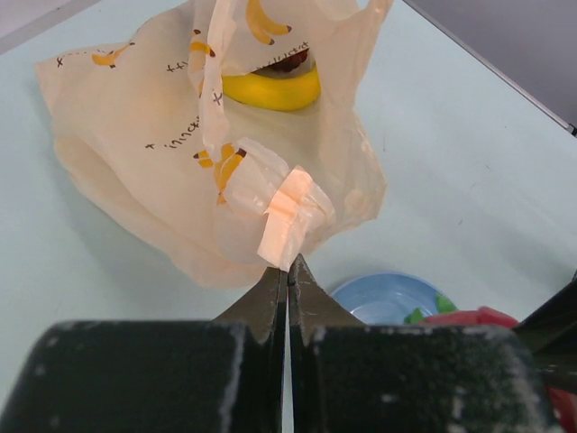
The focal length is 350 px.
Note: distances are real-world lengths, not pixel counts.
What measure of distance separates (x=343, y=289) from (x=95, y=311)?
0.806 feet

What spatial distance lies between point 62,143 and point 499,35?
67.2 cm

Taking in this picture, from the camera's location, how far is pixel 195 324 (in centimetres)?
3.5

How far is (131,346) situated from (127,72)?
38.7cm

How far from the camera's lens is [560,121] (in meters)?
0.578

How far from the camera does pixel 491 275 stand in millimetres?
437

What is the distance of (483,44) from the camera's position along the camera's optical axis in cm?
61.2

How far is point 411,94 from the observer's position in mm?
508

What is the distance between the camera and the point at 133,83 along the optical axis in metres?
0.351

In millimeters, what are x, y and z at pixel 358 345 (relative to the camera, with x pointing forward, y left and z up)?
(34, -6, -12)

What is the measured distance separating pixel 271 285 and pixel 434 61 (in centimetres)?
55.7

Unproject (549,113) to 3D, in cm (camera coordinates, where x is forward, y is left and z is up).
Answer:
(57.7, -42.7, 17.6)

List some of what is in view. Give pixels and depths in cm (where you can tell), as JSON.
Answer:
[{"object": "banana", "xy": [271, 90], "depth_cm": 42.1}, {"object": "plastic bag", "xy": [136, 172]}]

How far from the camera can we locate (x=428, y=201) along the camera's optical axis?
452 mm

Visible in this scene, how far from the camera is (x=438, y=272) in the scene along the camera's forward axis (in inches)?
16.59

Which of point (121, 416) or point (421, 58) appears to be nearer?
point (121, 416)

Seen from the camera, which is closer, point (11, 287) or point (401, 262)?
point (11, 287)

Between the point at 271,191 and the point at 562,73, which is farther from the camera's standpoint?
the point at 562,73
